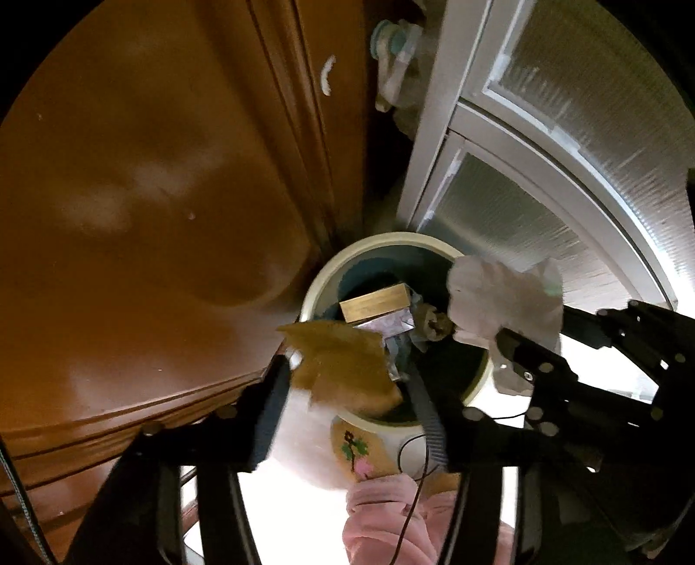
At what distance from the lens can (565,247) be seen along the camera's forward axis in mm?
180

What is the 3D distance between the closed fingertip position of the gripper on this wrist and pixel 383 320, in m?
0.28

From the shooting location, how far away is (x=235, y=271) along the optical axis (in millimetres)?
169

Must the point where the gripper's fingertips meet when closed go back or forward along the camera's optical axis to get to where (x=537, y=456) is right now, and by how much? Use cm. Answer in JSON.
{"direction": "back", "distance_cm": 8.0}

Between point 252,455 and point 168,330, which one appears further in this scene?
point 168,330

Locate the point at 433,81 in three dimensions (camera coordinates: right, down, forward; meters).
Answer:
(0.054, -0.130, 0.119)

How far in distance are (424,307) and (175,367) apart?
0.36m

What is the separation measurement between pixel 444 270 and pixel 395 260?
7.2 centimetres

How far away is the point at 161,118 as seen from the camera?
2.32 inches

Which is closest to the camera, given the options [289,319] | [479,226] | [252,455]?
[252,455]

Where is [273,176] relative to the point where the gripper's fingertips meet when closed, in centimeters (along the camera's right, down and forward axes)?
(-4.3, -10.5, 1.4)

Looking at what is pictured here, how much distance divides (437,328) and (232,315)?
1.052 ft

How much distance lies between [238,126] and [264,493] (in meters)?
0.68

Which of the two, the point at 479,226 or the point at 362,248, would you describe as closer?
the point at 479,226

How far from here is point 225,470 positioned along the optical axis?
0.05 meters

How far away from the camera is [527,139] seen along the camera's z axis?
0.384 ft

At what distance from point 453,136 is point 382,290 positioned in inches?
10.94

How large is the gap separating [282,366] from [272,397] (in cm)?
2.2

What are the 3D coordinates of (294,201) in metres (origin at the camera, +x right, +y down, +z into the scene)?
(-0.038, -0.068, 0.187)

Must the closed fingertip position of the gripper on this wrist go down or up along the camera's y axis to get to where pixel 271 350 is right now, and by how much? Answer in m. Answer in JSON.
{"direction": "down", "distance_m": 0.045}

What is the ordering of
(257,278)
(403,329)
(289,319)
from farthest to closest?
(403,329) → (289,319) → (257,278)

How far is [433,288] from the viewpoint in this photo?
0.40 m

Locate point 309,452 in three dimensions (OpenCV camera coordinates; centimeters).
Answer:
(-7.6, 33.8, 49.6)

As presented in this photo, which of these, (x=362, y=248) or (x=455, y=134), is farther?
(x=362, y=248)

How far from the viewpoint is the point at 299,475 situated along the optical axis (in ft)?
1.60

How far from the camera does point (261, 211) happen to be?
157 millimetres

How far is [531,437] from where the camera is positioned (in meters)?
0.06
